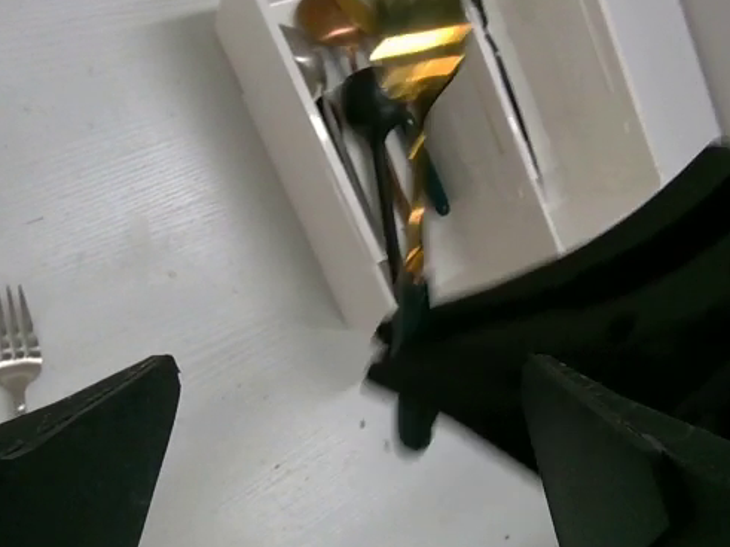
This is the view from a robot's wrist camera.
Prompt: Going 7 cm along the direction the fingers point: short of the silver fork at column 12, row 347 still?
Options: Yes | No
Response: Yes

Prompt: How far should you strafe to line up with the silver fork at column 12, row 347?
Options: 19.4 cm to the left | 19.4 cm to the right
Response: 19.4 cm to the left

